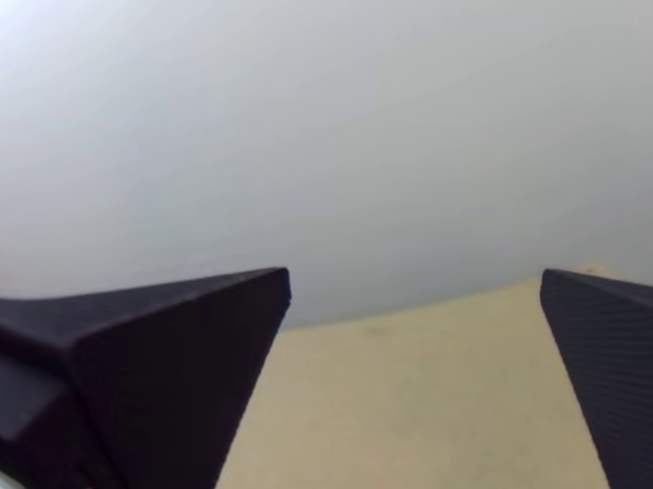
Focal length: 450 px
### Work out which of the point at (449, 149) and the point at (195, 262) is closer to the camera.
point at (449, 149)

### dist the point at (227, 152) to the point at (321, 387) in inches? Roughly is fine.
16

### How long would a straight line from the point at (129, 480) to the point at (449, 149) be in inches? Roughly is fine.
25

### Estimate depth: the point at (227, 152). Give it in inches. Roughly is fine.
27

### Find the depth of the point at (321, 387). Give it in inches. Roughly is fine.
18

